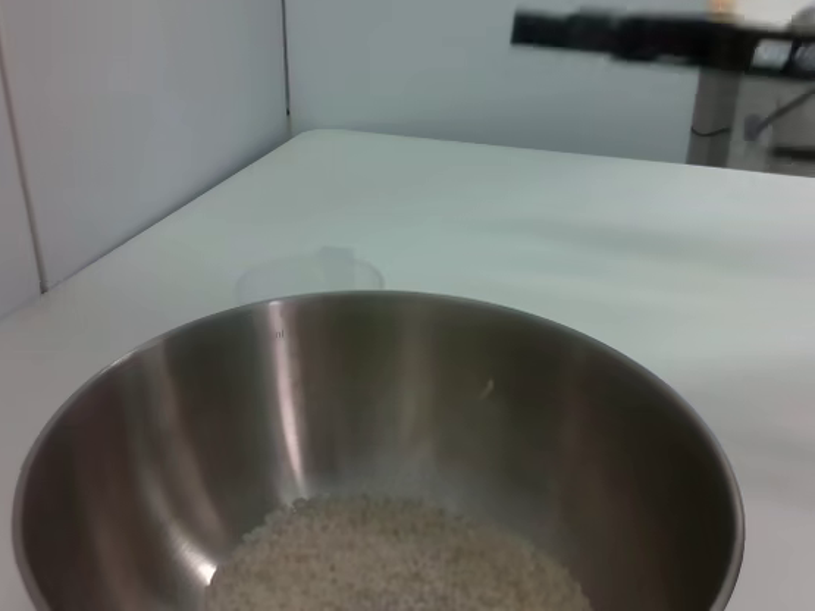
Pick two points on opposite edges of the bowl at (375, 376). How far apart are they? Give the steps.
Real size ≈ 21.7 cm
Edge pixels: (30, 450), (721, 450)
Size in pixels = 721 − 30 = 691 px
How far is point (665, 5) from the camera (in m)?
0.791
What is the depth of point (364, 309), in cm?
39.6
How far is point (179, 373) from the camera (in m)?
0.362
